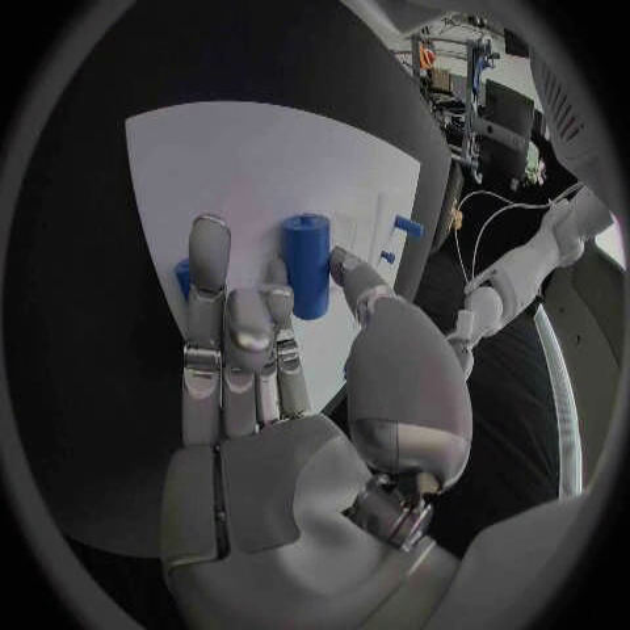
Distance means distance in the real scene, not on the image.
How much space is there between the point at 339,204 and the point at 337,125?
0.056m

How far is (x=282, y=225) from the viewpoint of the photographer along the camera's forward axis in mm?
111

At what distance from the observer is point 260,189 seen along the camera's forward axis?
0.097 meters

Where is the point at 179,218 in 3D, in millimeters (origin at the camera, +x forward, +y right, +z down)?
(72, -68, -40)

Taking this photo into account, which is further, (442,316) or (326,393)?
(442,316)

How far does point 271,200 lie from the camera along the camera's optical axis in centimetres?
10.5

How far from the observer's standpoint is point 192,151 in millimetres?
62

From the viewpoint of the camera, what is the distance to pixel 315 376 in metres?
0.251

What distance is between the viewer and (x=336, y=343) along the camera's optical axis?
26.1cm

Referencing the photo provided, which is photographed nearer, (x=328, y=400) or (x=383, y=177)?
(x=383, y=177)

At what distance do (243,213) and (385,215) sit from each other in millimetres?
189

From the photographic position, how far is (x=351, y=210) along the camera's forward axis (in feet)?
0.531

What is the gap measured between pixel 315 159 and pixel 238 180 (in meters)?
0.061

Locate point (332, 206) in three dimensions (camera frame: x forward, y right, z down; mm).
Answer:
(144, 20, -76)

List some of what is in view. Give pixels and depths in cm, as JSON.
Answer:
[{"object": "blue cylinder", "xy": [307, 263], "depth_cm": 11.2}]

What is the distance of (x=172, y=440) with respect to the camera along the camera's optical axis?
4.72 inches

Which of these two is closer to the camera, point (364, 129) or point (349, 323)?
point (364, 129)

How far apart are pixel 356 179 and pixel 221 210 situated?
0.128 metres
